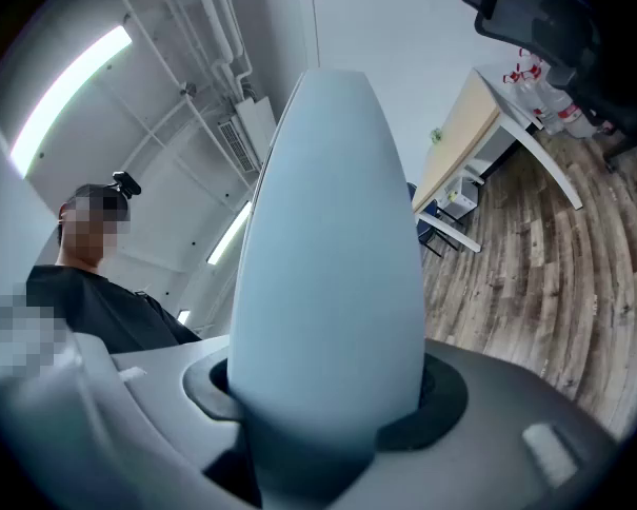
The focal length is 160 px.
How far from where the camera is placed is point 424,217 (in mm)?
1263

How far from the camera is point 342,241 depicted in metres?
0.069

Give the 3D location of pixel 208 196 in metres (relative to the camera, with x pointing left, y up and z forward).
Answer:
(2.085, 1.113, 2.604)

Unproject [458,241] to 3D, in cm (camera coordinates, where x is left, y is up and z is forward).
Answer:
(-174.2, 16.3, 161.2)

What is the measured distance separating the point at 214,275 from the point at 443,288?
4183 millimetres

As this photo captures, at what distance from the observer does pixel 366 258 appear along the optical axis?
0.067 metres

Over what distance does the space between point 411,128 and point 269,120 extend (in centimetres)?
208.1

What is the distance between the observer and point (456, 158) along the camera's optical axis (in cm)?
66.9

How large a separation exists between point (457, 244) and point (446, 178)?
4.083 ft

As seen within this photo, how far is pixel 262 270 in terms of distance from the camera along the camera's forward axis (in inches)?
2.50

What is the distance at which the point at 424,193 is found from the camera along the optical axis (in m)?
1.082

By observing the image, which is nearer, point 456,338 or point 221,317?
point 456,338

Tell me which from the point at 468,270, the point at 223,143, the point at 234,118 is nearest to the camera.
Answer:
the point at 468,270

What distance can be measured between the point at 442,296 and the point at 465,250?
587 millimetres

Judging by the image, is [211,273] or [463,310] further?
[211,273]

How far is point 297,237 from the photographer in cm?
6.8

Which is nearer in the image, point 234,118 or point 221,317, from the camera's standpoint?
point 234,118

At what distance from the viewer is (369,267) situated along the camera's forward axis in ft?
0.217

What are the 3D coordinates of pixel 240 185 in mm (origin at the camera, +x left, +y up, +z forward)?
(1682, 1489, 3102)

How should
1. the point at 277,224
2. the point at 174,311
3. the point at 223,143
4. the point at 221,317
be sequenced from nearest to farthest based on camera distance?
the point at 277,224, the point at 223,143, the point at 174,311, the point at 221,317

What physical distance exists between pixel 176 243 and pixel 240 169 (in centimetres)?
184.1

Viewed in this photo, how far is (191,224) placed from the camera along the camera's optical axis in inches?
99.20

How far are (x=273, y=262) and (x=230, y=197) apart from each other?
3.681m
